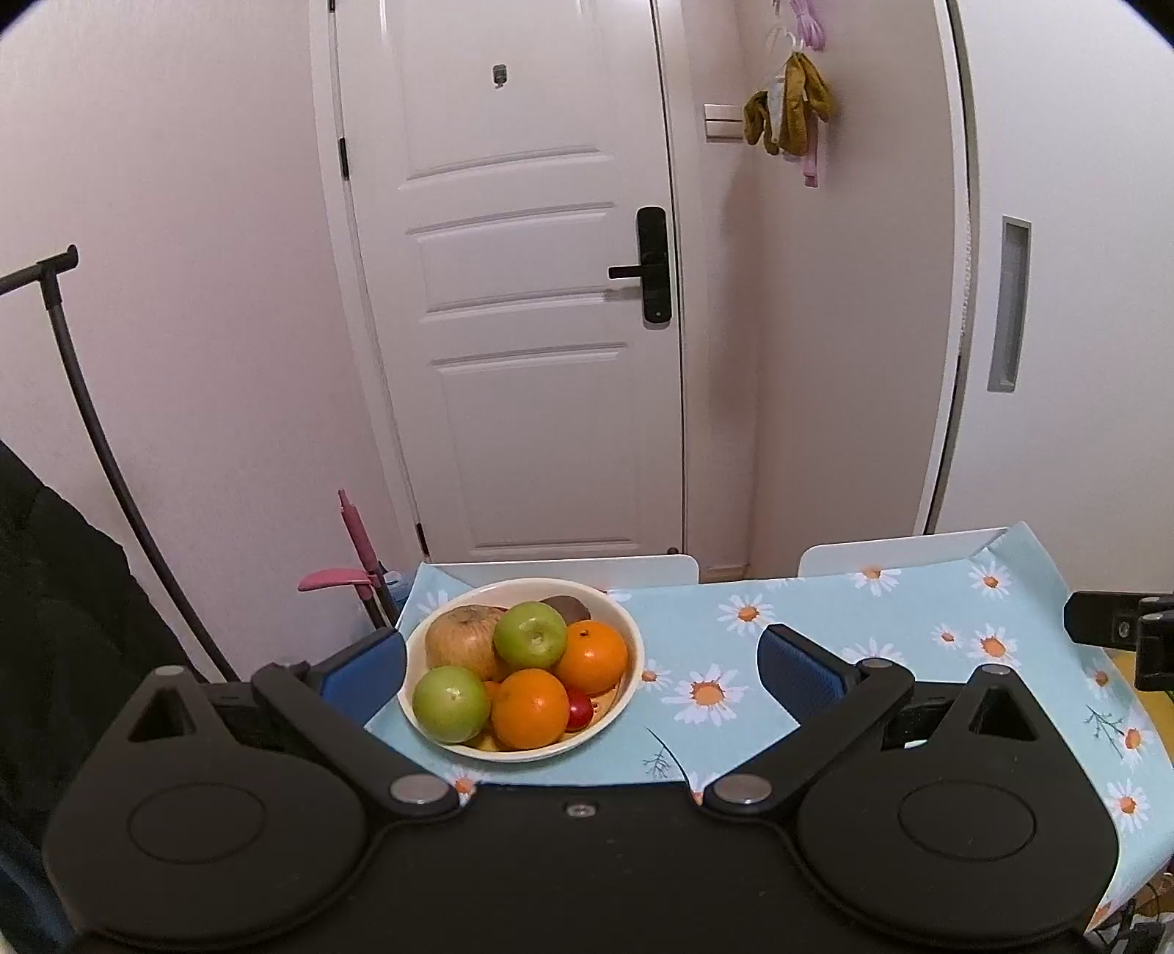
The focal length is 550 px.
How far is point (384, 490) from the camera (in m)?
1.482
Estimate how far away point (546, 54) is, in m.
0.927
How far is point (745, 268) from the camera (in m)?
1.170
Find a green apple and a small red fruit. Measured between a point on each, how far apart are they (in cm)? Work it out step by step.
Green apple: pixel (532, 630), depth ~ 38.3 cm
Small red fruit: pixel (580, 704), depth ~ 38.8 cm
Difference in the image plane ~ 6.7 cm
Depth difference = 38.8 - 38.3 = 0.5 cm
Distance = sqrt(difference in the image plane**2 + depth difference**2) = sqrt(6.7**2 + 0.5**2) = 6.7 cm
